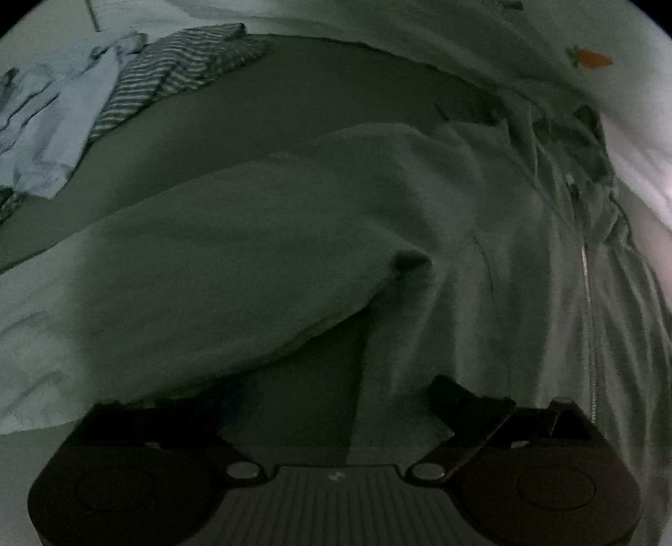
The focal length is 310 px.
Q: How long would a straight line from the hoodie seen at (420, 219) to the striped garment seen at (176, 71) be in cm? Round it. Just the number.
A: 29
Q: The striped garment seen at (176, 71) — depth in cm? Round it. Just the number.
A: 23
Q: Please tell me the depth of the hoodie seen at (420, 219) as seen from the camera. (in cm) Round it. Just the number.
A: 19
